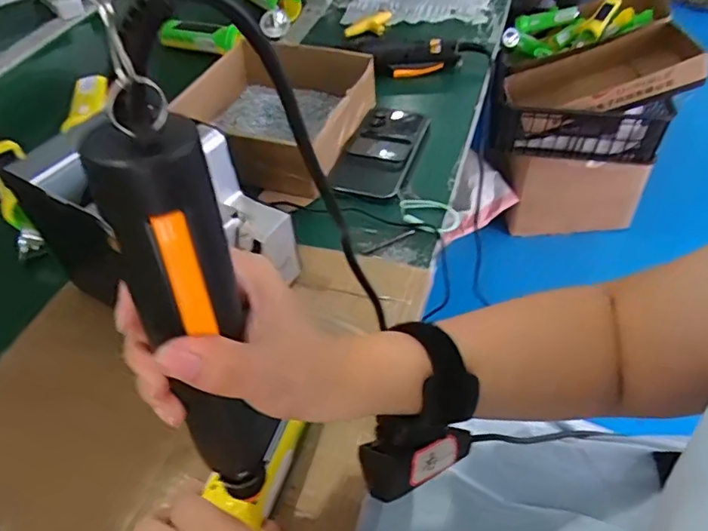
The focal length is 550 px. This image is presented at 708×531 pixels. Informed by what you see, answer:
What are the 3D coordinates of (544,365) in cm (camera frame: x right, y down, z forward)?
(11.8, 6.2, 33.7)

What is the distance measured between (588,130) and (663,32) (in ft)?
1.182

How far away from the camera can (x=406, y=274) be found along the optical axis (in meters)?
0.516

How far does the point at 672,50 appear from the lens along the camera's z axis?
140.7cm

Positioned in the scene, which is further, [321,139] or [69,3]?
[69,3]

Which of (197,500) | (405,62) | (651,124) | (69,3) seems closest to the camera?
(197,500)

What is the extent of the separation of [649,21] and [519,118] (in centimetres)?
44.2

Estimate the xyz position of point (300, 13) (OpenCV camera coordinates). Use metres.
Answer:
(-0.091, -0.425, 0.923)

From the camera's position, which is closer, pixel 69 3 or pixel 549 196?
pixel 69 3

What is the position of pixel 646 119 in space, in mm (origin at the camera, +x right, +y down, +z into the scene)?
(652, -325, 1217)

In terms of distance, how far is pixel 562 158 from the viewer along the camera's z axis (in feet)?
4.311

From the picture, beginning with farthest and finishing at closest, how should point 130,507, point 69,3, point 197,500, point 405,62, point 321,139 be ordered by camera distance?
point 69,3
point 405,62
point 321,139
point 130,507
point 197,500

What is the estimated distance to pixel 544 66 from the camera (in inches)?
55.08

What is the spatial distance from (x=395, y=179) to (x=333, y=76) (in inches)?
7.22

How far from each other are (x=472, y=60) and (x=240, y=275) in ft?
2.045

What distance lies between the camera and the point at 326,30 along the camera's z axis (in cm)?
89.2

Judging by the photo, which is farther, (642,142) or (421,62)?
(642,142)

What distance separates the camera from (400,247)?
54.2 centimetres

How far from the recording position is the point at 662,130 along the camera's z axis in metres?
1.201

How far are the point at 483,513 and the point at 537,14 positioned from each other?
1384mm

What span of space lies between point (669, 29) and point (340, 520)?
1458 millimetres

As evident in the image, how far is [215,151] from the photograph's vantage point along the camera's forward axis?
45.0 centimetres

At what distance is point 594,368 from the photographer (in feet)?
1.091
